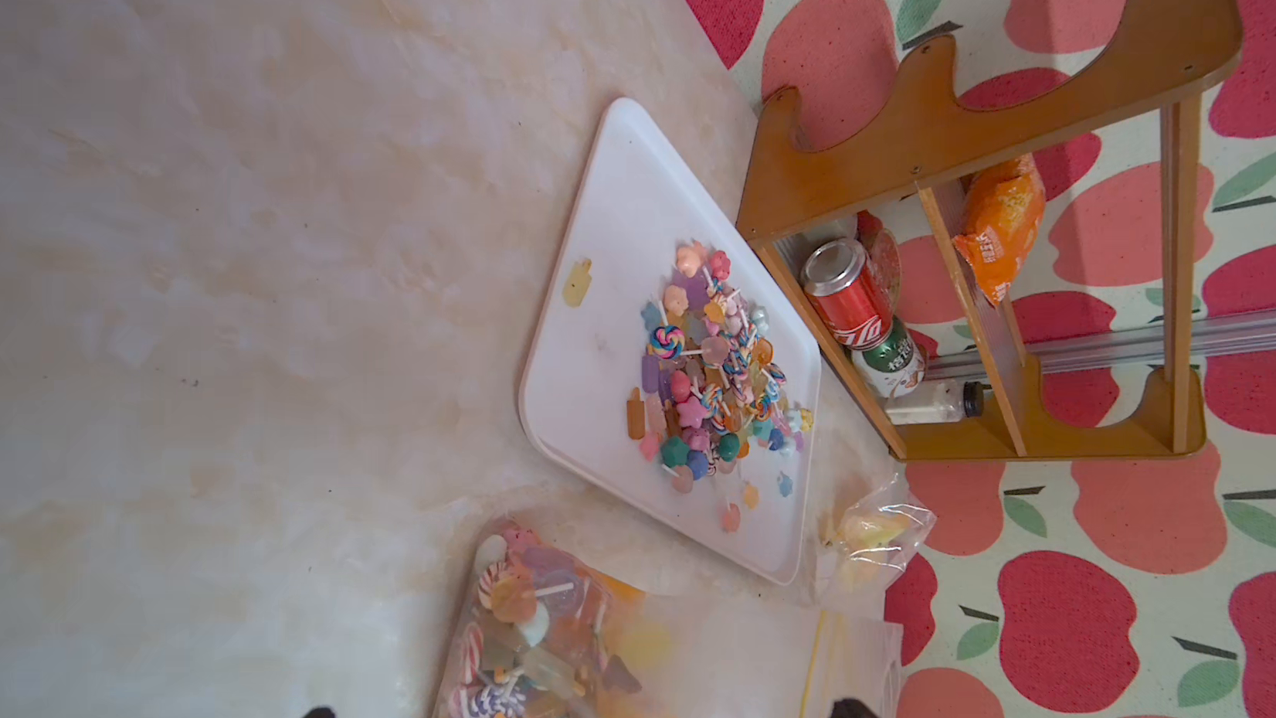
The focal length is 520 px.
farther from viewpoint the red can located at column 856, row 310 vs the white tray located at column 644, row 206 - the red can
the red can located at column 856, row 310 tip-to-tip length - 12.2 centimeters
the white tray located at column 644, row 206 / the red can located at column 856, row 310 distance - 27.9 centimeters
